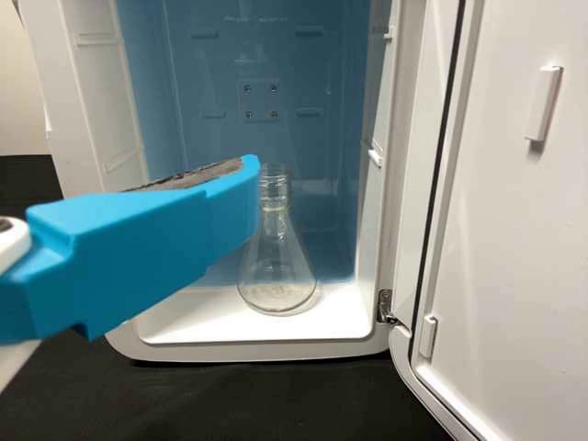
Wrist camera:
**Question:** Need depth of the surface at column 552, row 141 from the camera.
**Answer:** 20.0 centimetres.

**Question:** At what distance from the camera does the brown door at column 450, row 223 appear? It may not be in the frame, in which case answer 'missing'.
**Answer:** missing

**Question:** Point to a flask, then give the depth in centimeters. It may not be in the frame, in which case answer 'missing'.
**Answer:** column 277, row 258, 38.1 centimetres

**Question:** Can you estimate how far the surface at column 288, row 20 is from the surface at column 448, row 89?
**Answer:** 26.2 centimetres.

